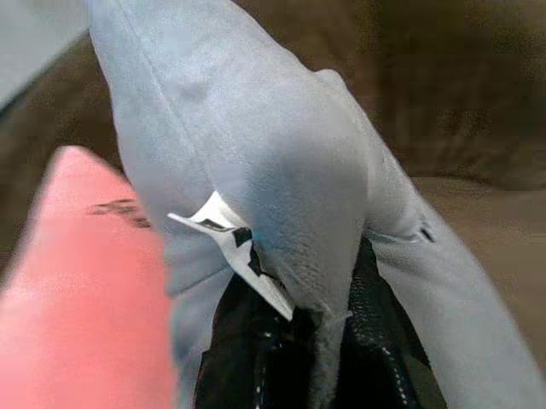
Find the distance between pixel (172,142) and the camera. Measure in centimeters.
Roughly 10 centimeters
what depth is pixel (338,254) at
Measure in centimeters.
Roughly 6 centimeters
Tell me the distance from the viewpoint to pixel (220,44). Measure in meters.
Roughly 0.10 meters
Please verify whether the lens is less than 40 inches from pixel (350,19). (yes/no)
Yes
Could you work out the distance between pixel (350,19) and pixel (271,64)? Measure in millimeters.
Roughly 413 millimeters
